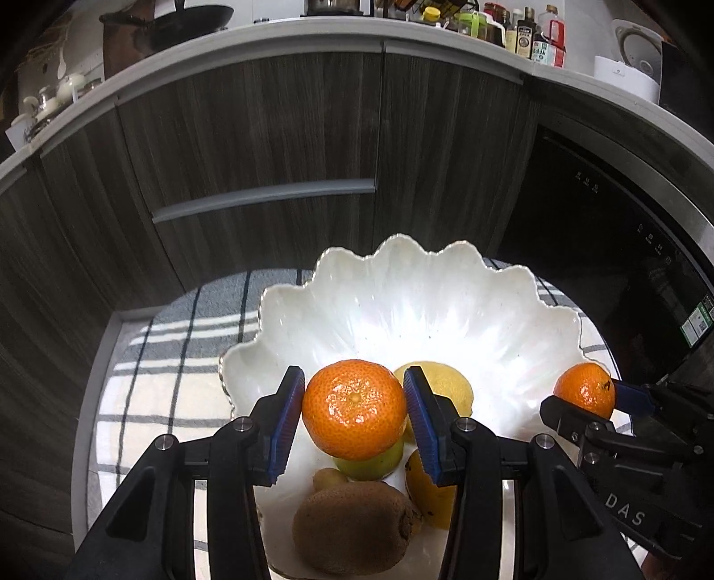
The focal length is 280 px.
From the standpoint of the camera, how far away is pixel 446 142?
21.41 inches

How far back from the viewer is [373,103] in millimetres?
463

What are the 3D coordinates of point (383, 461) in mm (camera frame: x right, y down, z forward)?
(18, 95, 146)

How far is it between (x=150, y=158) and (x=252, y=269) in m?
0.432

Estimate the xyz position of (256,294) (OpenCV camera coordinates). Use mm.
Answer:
(-108, -10, 291)

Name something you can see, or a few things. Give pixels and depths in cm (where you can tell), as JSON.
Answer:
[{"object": "kiwi", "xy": [352, 528], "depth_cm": 9.0}, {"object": "counter", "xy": [476, 40]}, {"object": "white scalloped bowl", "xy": [446, 307], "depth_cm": 24.7}, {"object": "orange mandarin", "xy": [354, 408], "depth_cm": 9.9}]

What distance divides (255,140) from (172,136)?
0.202 meters

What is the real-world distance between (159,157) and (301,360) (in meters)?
0.608

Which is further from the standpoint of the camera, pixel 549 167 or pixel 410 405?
pixel 549 167

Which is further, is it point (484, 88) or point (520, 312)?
point (484, 88)

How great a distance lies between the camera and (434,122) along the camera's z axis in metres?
0.503

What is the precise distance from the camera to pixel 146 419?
0.185 m

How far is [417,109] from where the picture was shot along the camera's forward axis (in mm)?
477

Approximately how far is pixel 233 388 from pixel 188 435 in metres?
0.093

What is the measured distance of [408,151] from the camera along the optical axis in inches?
21.91

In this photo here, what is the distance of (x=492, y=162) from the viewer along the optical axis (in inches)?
23.08

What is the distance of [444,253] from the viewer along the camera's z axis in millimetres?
243

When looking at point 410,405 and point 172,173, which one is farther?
point 172,173
